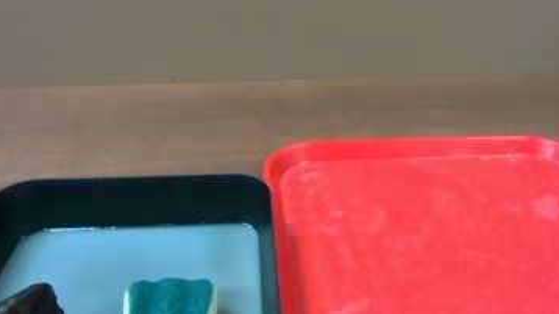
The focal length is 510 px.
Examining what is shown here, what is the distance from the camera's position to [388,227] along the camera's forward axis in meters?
0.384

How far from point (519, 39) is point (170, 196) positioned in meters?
0.502

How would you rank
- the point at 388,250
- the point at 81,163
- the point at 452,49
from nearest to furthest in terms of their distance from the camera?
the point at 388,250 → the point at 81,163 → the point at 452,49

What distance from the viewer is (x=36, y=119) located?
20.94 inches

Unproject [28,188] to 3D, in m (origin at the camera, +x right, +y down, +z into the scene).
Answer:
(-0.171, 0.021, 0.361)

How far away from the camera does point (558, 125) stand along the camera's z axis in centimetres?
53.3

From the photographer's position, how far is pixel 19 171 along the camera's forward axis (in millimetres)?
450

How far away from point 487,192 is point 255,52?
1.045ft

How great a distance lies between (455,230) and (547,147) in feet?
0.537

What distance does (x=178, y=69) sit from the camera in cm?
60.7

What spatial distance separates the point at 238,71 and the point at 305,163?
8.10 inches

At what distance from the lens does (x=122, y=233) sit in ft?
1.232

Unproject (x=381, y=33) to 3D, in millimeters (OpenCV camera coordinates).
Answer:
(126, -152, 610)

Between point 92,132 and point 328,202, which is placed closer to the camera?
point 328,202

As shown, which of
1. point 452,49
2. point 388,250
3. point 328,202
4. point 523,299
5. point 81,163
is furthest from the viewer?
point 452,49

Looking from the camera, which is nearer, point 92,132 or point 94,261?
point 94,261

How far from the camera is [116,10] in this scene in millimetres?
565

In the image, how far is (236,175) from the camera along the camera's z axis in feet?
1.214

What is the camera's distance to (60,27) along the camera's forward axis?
0.570 metres

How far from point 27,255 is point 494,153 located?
1.308 ft

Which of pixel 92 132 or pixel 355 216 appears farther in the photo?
pixel 92 132

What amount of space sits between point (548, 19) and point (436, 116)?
0.231 metres

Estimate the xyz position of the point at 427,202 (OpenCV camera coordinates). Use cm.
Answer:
(12.1, 3.7, 40.9)
